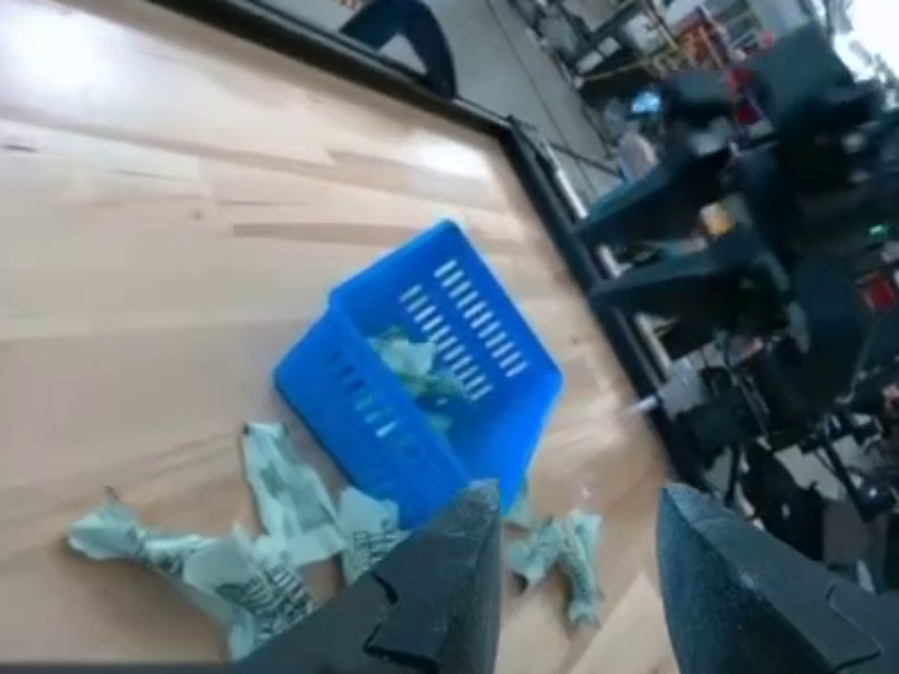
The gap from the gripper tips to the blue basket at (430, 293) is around 32.4 cm.
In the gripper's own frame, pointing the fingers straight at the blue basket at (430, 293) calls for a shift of 6.4 cm to the left and 3.4 cm down.
